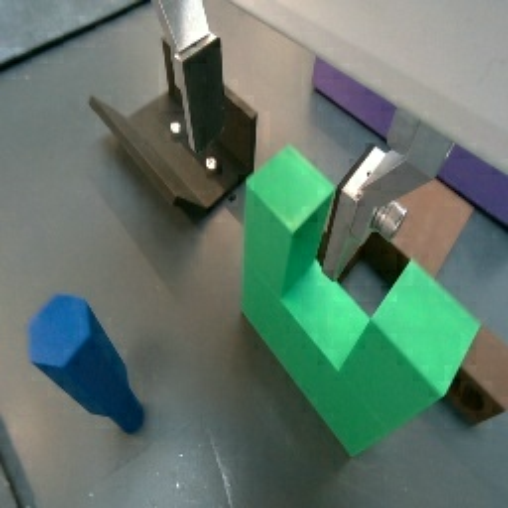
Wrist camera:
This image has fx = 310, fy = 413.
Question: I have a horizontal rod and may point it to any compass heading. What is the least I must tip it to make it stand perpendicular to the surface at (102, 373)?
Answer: 1°

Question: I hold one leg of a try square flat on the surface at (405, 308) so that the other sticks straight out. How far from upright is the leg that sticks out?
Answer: 1°

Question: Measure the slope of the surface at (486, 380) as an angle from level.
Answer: 1°

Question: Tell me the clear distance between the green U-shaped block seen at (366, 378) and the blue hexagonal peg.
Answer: 73 mm

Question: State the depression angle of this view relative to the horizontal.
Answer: 56°

